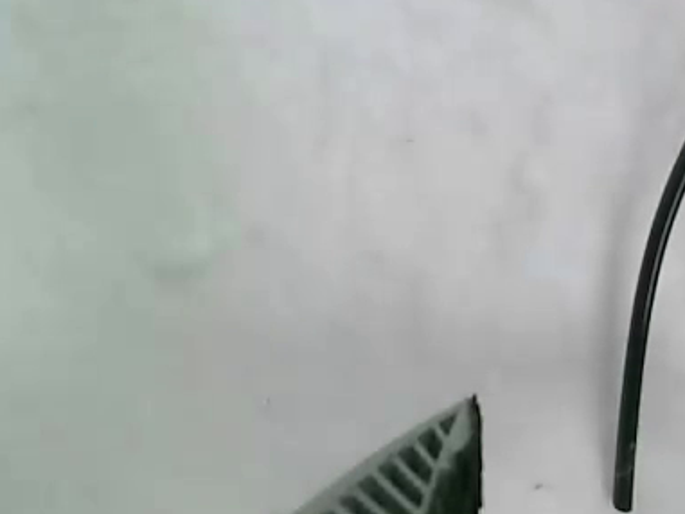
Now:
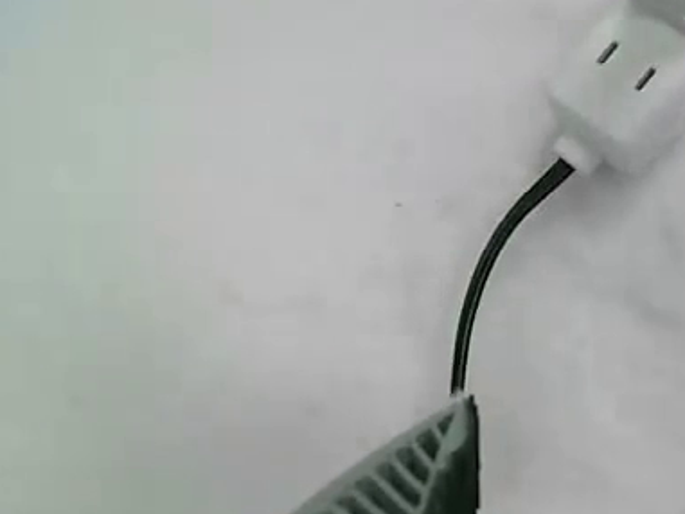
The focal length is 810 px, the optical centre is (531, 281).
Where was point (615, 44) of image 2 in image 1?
out of view
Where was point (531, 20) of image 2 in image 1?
out of view
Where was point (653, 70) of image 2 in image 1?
out of view
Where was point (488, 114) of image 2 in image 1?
out of view
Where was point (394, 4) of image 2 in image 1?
out of view
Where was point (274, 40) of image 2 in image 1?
out of view
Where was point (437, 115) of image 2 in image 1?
out of view
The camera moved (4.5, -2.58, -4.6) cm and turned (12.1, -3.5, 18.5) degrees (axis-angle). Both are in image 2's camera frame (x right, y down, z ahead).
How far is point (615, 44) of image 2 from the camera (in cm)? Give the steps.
In image 1: out of view, so can't triangulate
Estimated depth ≈ 19.7 cm
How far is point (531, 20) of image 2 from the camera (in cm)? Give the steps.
In image 1: out of view, so can't triangulate
Estimated depth ≈ 22.0 cm
